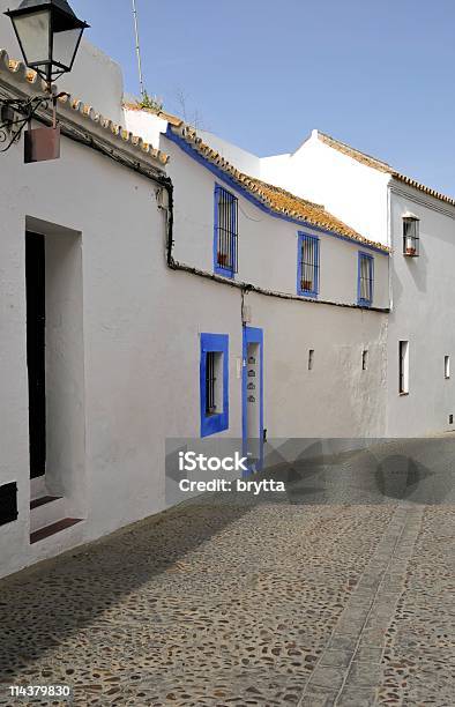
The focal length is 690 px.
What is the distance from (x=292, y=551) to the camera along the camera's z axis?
620cm

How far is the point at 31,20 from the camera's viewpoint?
455 cm

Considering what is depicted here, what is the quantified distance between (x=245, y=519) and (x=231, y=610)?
2.81m

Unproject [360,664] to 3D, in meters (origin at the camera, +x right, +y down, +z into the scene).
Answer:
(0.75, 1.75, 3.89)

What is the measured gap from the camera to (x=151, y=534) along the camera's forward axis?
6.80 m

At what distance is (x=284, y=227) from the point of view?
12.2m

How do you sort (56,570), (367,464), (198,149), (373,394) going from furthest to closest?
(373,394)
(367,464)
(198,149)
(56,570)

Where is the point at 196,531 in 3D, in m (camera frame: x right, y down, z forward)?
(-0.31, 1.78, 6.92)

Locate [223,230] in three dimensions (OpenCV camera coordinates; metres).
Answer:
(-0.06, -1.75, 9.83)

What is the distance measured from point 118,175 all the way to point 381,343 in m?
10.2

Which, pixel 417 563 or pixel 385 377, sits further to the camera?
pixel 385 377

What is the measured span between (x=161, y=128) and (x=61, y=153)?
229 centimetres

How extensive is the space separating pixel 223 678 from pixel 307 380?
9.27 meters

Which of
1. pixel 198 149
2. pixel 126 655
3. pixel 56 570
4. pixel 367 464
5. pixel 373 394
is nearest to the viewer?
pixel 126 655

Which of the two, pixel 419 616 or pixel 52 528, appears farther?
pixel 52 528

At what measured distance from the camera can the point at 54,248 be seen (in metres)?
6.36

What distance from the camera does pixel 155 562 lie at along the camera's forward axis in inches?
229

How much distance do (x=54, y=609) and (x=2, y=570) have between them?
74cm

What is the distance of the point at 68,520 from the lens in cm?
629

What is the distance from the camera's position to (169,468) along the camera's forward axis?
804 cm

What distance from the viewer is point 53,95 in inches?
196

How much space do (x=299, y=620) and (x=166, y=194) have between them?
16.3ft

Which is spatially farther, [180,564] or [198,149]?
[198,149]
